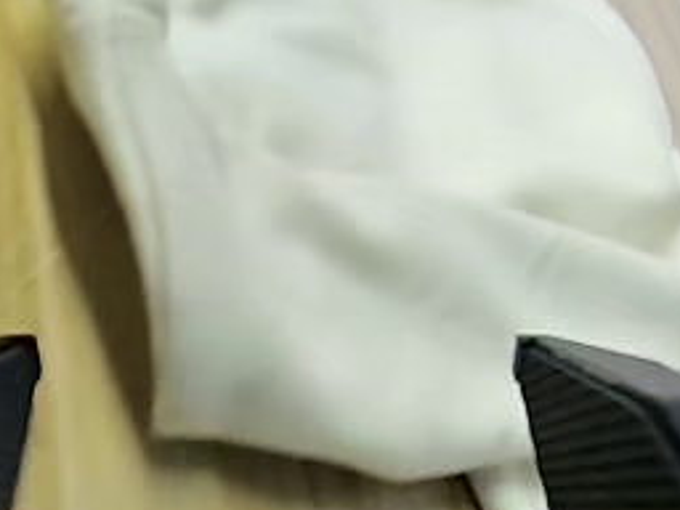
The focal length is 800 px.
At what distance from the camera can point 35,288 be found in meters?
0.120

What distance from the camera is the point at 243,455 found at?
0.431 ft

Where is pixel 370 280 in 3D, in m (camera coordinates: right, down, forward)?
(0.005, 0.004, 0.139)

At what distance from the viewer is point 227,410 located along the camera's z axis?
0.117 metres

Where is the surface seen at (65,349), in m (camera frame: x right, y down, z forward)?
(-0.042, 0.015, 0.119)

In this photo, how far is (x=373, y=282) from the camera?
0.139m

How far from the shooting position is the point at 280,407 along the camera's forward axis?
122 mm

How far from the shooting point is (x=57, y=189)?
13.1 centimetres

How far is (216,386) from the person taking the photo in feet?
0.376

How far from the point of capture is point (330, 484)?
0.146m

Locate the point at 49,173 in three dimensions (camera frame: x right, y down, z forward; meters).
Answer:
(-0.049, -0.014, 0.131)

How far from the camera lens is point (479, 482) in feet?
0.554
